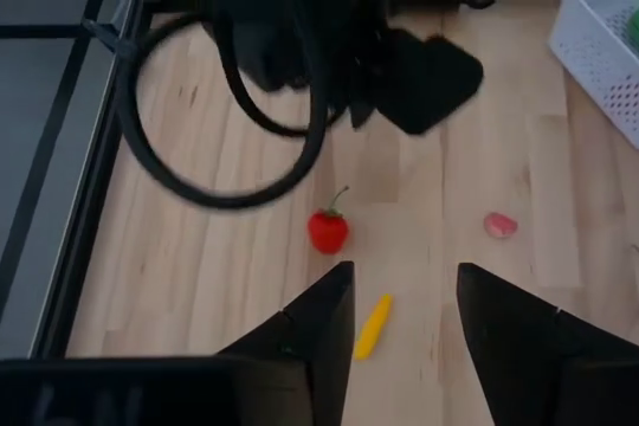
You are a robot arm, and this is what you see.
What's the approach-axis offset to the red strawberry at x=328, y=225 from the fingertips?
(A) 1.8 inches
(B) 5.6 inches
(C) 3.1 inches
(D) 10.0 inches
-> (D) 10.0 inches
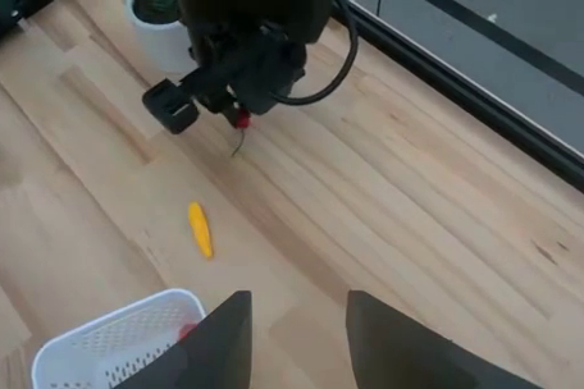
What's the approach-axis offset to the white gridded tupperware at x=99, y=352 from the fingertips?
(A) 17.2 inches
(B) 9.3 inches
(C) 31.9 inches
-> (B) 9.3 inches
